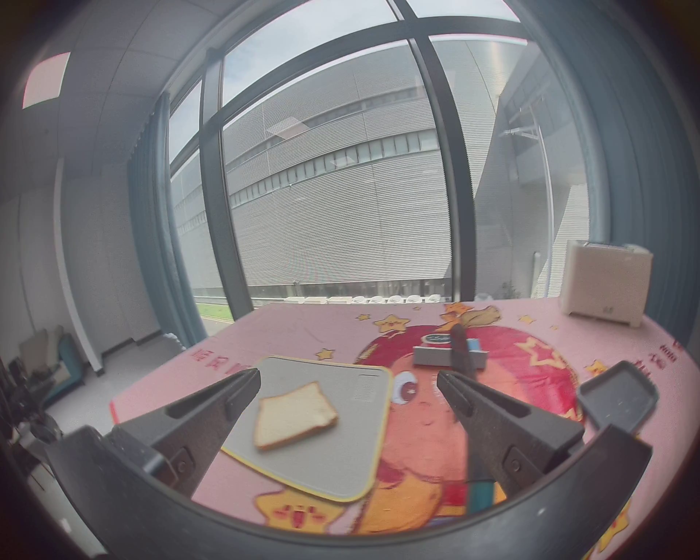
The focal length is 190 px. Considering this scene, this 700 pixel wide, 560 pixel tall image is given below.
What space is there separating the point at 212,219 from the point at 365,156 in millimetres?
1026

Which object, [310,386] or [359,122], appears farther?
[359,122]

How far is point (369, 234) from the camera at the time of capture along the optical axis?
93.5cm

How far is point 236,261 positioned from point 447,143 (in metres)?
1.412

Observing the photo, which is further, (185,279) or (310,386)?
(185,279)

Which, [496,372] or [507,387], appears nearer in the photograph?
[507,387]

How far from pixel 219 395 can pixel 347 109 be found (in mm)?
1116

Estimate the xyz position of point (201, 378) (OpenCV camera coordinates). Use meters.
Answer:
(-0.296, 0.196, 0.298)

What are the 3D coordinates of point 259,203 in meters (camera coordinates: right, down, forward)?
(-0.572, -0.490, 1.097)

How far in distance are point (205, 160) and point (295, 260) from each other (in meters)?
0.948

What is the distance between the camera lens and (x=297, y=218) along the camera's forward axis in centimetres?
104.3

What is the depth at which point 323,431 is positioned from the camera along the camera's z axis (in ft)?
0.633

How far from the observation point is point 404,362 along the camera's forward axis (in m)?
0.298

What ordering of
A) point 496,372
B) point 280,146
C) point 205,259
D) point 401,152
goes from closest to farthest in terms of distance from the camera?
1. point 496,372
2. point 401,152
3. point 280,146
4. point 205,259

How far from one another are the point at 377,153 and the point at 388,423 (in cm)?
95.9

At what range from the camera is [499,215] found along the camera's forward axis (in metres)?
0.661

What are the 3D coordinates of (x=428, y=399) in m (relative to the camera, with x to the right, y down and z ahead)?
(0.104, 0.159, 0.218)

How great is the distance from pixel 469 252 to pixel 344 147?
740 millimetres

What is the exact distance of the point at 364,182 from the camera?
848mm

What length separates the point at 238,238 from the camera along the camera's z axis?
1.258 meters

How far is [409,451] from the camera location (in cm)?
15.6

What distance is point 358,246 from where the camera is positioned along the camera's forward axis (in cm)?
97.7

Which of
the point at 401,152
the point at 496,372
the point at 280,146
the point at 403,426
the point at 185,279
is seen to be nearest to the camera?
the point at 403,426
